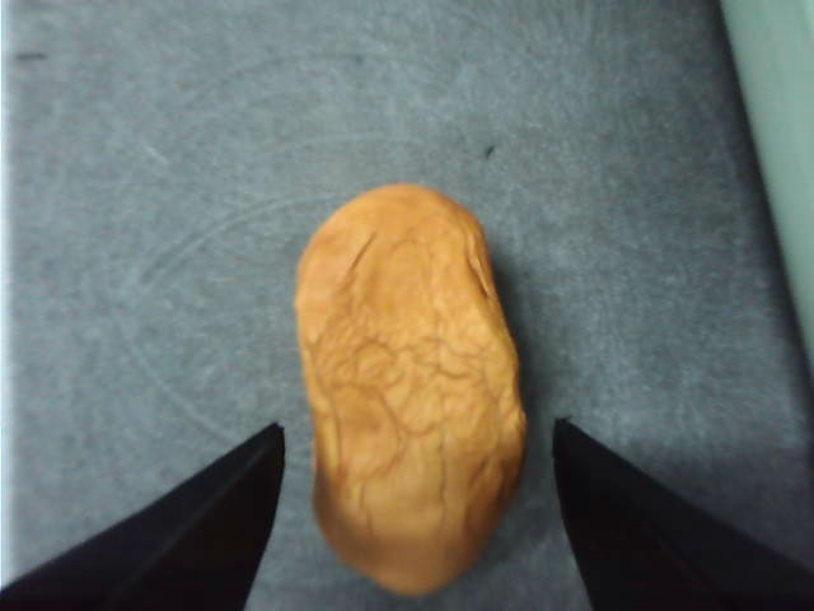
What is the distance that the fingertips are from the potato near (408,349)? 2.1 cm.
